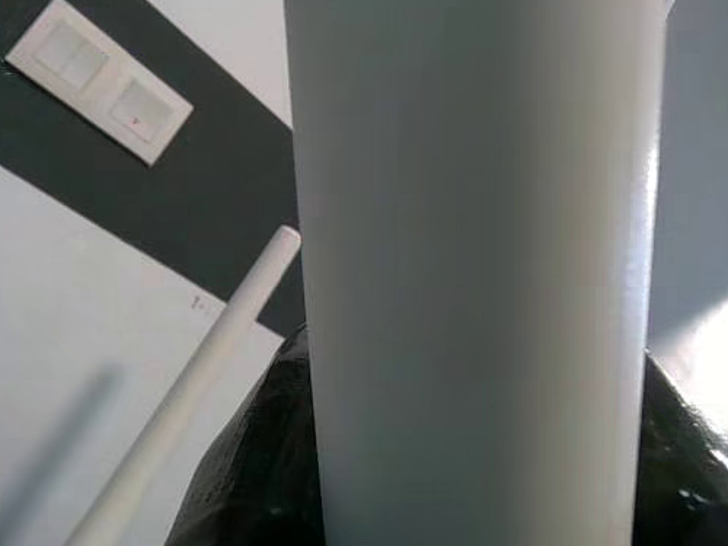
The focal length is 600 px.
[request] Measure how far the point at (431, 216) and the point at (29, 22) are from each other. Report lengths in metres. Number only.
[reply] 0.570
[request] depth check: the point at (29, 22) beyond the point at (303, 181)? Write 1 for yes and 0 for no.
[reply] 1
[request] Check if the point at (235, 478) is closer to camera than the point at (10, 2). Write 1 for yes and 0 for no.
[reply] 1
[request] camera to the point at (431, 216) distance pls
Report lengths in metres. Number only.
[reply] 0.058
[request] how far away is the point at (431, 76) from the camera in this shot
Report lengths in metres. Number only.
[reply] 0.055
[request] What's the depth of the point at (297, 434) in this frame? Report lengths in metres. Number only.
[reply] 0.064
